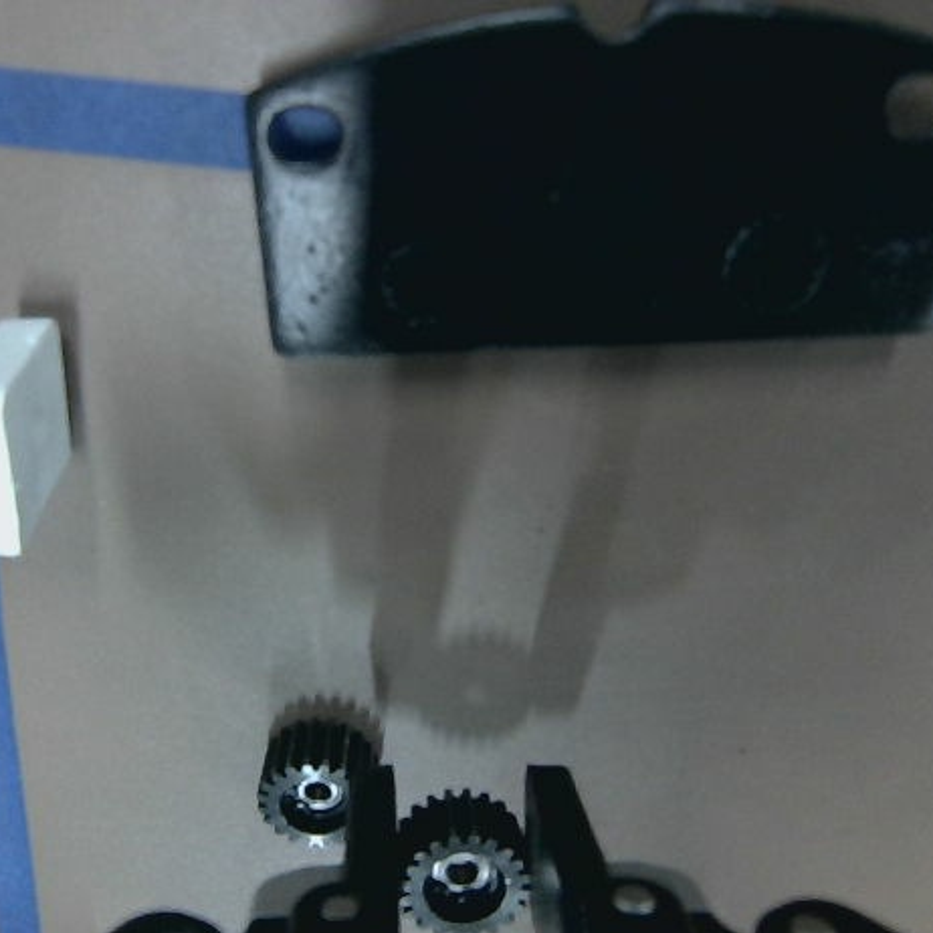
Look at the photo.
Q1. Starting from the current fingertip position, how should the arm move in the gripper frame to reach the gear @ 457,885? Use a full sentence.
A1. Using the gripper's own axes, the move from the fingertips to the gear @ 457,885 is 0.1 cm to the left, 0.4 cm down and 1.3 cm back.

